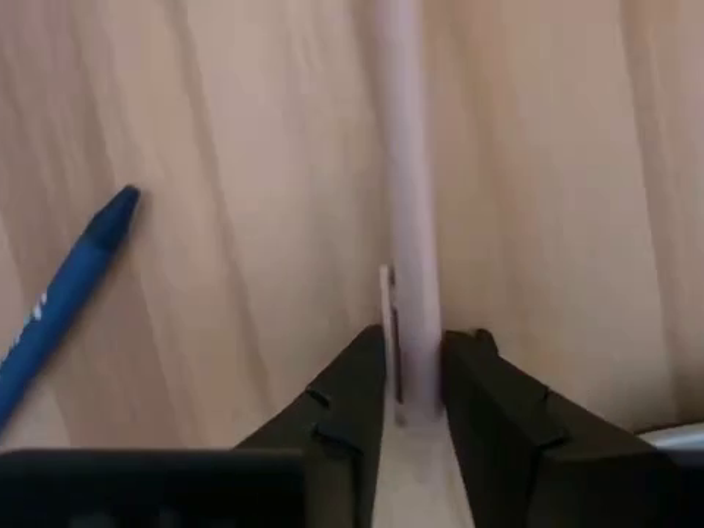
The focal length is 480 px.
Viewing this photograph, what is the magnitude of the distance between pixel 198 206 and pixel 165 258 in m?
0.01

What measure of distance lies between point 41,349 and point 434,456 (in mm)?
87

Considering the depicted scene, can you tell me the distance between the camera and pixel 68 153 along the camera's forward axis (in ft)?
0.35

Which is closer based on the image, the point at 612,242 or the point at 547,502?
the point at 547,502

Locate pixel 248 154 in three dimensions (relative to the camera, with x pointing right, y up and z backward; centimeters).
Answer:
(-2.2, 2.3, -10.3)

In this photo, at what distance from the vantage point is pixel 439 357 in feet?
0.31

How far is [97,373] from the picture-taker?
0.11 metres

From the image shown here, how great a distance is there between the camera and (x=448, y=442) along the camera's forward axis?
0.331 feet

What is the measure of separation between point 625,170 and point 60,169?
12.1cm

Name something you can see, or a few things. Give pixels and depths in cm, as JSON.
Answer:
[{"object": "thin pale stick", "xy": [405, 207], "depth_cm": 8.9}, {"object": "blue crayon", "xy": [31, 338], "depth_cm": 10.0}]

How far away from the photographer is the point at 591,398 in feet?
0.34

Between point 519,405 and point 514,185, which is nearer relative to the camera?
point 519,405

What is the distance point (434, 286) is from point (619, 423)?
0.178 ft

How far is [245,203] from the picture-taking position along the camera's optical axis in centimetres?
10.4

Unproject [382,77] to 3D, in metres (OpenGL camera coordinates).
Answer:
(0.006, 0.035, -0.090)

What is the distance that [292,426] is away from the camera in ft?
0.21

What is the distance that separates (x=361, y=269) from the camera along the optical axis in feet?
0.34

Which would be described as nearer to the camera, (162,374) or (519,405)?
(519,405)
